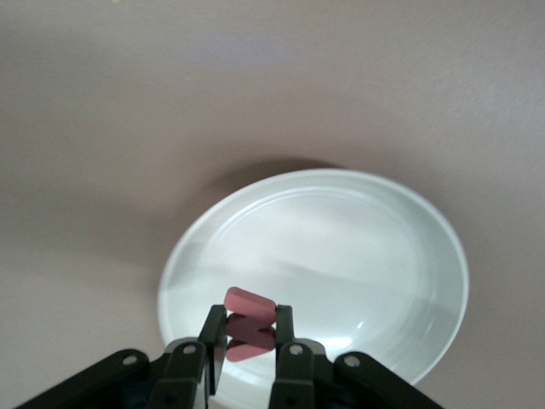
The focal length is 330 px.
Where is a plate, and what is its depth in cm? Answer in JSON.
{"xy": [349, 247], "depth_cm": 21.9}
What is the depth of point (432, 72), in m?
0.185
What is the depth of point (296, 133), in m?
0.195
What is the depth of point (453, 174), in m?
0.208
